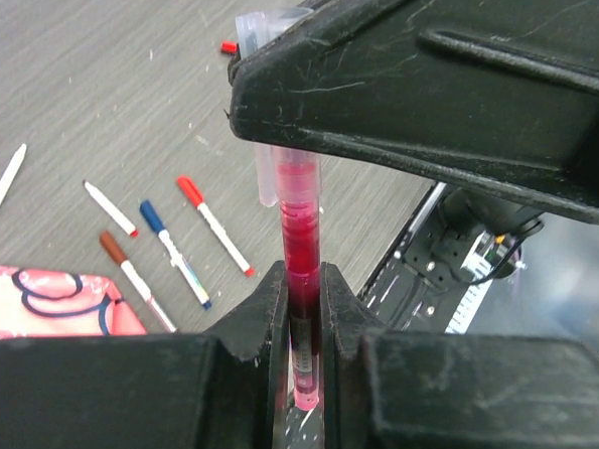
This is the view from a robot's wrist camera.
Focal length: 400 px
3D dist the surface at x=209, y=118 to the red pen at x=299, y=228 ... 17.3 inches
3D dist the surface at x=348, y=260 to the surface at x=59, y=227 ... 13.0 inches
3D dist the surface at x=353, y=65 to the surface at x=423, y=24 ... 0.5 inches
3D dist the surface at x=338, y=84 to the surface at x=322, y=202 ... 17.0 inches
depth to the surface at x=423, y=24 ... 2.5 inches
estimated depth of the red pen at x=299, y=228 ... 3.9 inches
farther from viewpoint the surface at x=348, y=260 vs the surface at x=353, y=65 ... The surface at x=348, y=260
